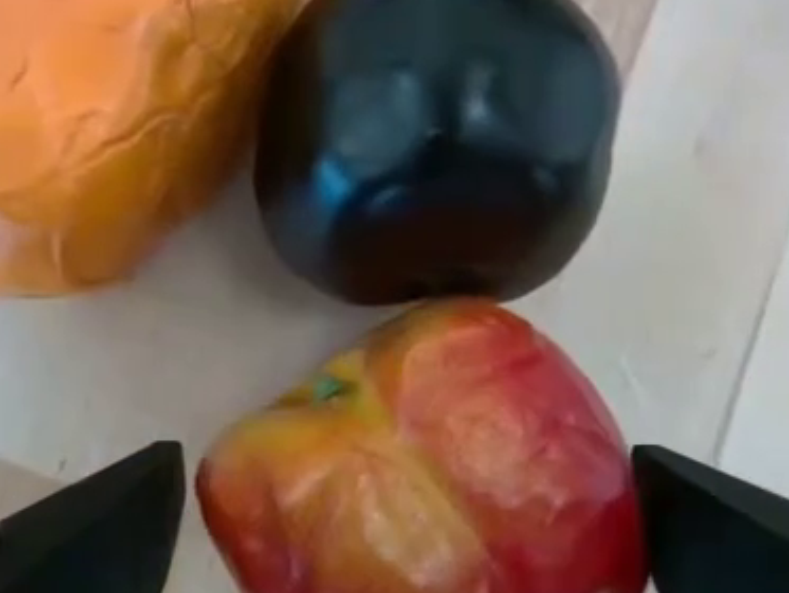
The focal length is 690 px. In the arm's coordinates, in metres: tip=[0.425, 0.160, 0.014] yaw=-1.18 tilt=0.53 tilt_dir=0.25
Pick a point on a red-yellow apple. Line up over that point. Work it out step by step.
Red-yellow apple: at (430, 509)
Spot straight below the gripper: (412, 468)
Offset right in the image: about -0.001 m
Offset up in the image: about -0.005 m
Image right, in the arm's axes = (cos(yaw), sin(yaw)) = (cos(-1.18), sin(-1.18)) = (0.381, -0.925)
Image up, in the arm's axes = (-sin(yaw), cos(yaw)) = (0.925, 0.381)
Move = offset right * image right + offset up * image up = -0.001 * (0.381, -0.925) + (-0.005) * (0.925, 0.381) = (-0.005, -0.001) m
Goal = tip + move = (0.425, 0.160) + (-0.005, -0.001) = (0.420, 0.159) m
Distance to move = sqrt((-0.005)^2 + (-0.001)^2) = 0.005 m
Lined up already (within 0.02 m)? 0.005 < 0.02, so yes
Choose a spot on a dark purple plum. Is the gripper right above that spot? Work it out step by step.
Dark purple plum: at (438, 128)
Spot straight below the gripper: (412, 468)
Offset right in the image: about 0.000 m
Offset up in the image: about 0.045 m
Image right, in the arm's axes = (cos(yaw), sin(yaw)) = (cos(-1.18), sin(-1.18)) = (0.381, -0.925)
Image up, in the arm's axes = (-sin(yaw), cos(yaw)) = (0.925, 0.381)
Move = offset right * image right + offset up * image up = 0.000 * (0.381, -0.925) + 0.045 * (0.925, 0.381) = (0.042, 0.017) m
Goal = tip + move = (0.425, 0.160) + (0.042, 0.017) = (0.467, 0.177) m
Distance to move = sqrt(0.042^2 + 0.017^2) = 0.045 m
Lined up (within 0.02 m)? 0.045 >= 0.02, so no
